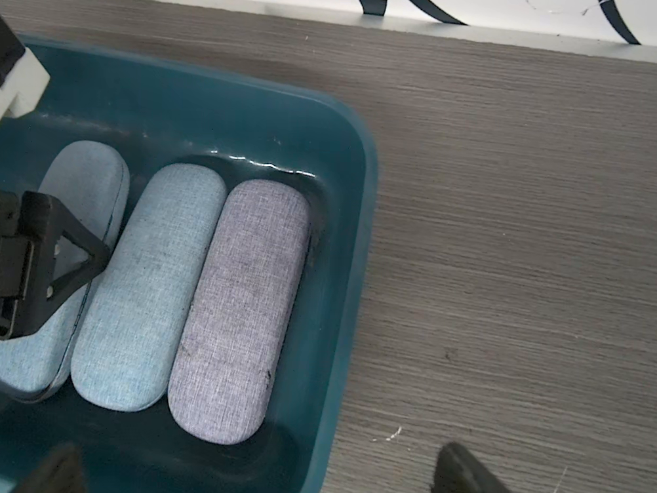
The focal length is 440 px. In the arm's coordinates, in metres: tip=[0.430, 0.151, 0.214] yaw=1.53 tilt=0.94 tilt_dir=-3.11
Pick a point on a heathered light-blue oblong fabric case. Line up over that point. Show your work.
Heathered light-blue oblong fabric case: pixel (137, 314)
Where the gripper would land: (294, 460)
Gap right in the picture ≈ -0.092 m
Gap up in the picture ≈ 0.071 m
Picture right, in the arm's axes = (cos(yaw), sin(yaw)) = (cos(1.53), sin(1.53)) = (0.041, 0.999)
Picture up, in the arm's axes = (-sin(yaw), cos(yaw)) = (-0.999, 0.041)
Move = gap right × picture right + gap up × picture up = -0.092 × (0.041, 0.999) + 0.071 × (-0.999, 0.041) = (-0.075, -0.089) m
New position = tip + move = (0.430, 0.151) + (-0.075, -0.089) = (0.355, 0.062) m
Length of the move = √((-0.075)² + (-0.089)²) = 0.116 m
Lined up before the move (within 0.02 m)? 0.116 ≥ 0.02, so no
